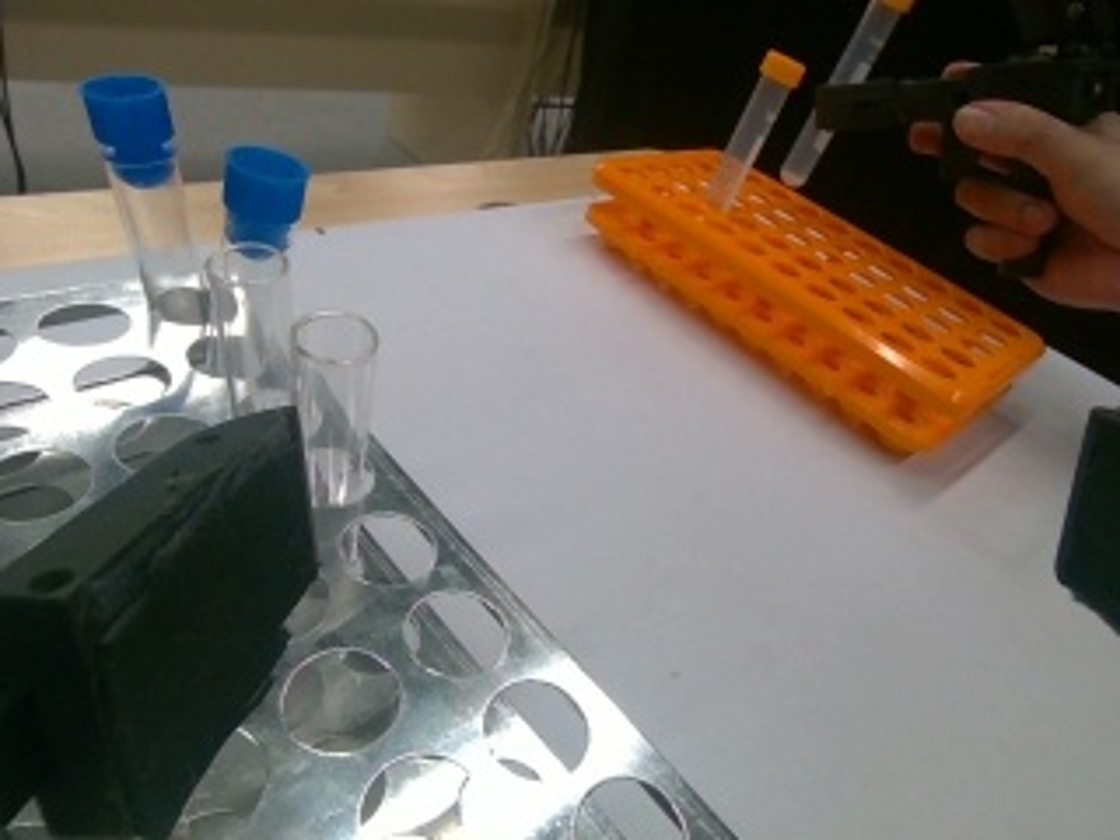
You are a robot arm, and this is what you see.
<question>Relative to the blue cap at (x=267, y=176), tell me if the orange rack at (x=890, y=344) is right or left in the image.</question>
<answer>Right</answer>
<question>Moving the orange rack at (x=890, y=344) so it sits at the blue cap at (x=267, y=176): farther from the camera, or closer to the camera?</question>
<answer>Closer</answer>
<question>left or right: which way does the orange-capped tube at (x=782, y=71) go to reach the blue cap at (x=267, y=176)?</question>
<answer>Left</answer>
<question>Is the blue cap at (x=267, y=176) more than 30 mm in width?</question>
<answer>No</answer>
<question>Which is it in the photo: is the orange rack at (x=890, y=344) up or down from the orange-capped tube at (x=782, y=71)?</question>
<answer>Down</answer>
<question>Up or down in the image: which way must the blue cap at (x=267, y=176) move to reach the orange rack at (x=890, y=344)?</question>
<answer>Down</answer>
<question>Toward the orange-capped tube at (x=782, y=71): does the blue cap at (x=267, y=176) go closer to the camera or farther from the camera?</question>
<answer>Farther</answer>
